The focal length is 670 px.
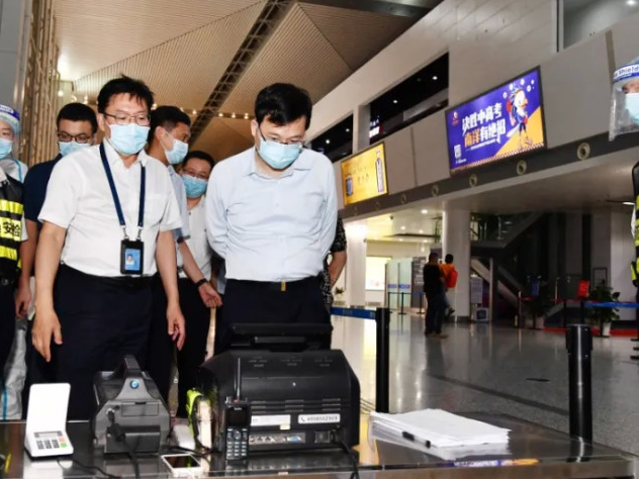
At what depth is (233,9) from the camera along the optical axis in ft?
40.7

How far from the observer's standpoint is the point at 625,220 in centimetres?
1551

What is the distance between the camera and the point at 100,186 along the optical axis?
78.2 inches

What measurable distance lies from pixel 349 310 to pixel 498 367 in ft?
11.6

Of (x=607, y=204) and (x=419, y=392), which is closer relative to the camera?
(x=419, y=392)

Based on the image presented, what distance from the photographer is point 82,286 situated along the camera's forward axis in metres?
1.90

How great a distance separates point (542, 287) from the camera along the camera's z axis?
17.1 m

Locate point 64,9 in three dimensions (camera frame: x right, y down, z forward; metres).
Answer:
(-5.10, -4.60, 12.92)

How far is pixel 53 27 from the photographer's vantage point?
13.3 m

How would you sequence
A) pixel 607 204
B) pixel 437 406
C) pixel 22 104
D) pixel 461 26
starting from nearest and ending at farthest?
1. pixel 437 406
2. pixel 22 104
3. pixel 461 26
4. pixel 607 204

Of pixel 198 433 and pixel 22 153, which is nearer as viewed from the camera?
pixel 198 433

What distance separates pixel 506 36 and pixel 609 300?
518 cm

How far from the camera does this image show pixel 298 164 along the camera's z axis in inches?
86.6

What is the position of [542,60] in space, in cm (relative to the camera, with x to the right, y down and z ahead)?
(288, -233, 877)

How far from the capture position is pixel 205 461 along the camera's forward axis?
3.89ft

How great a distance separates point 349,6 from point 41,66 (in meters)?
5.77

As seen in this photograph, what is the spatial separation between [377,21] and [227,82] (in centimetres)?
550

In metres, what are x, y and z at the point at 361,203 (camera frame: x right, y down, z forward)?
(0.95, -0.83, 15.33)

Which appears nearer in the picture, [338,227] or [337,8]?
[338,227]

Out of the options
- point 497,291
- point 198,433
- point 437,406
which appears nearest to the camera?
point 198,433

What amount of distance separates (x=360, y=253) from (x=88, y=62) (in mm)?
8507

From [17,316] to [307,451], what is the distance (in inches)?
77.5

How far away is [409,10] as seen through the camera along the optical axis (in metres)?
13.0
